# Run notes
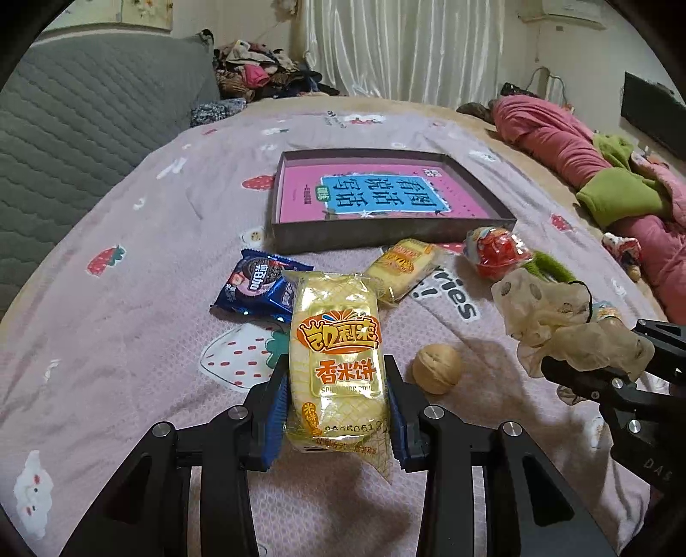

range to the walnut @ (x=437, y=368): 6.1 inches
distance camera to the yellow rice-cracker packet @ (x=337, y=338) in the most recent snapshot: 4.3 inches
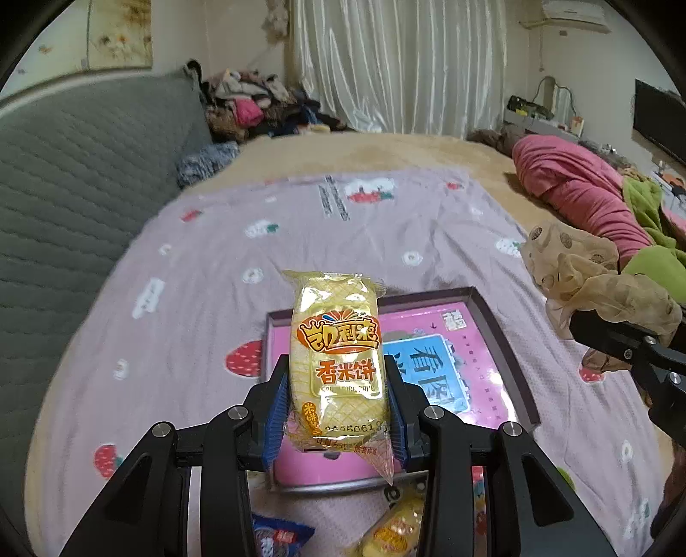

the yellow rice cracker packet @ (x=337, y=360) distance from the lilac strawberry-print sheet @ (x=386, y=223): 18.4 inches
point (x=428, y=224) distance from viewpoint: 20.3 inches
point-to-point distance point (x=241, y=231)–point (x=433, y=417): 21.2 inches
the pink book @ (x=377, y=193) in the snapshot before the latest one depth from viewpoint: 13.9 inches
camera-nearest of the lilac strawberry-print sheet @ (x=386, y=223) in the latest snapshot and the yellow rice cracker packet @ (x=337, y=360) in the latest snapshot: the yellow rice cracker packet
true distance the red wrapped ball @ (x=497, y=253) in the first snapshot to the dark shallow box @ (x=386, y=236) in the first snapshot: 4.7 inches
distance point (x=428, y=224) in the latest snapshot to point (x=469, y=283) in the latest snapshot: 6.9 inches
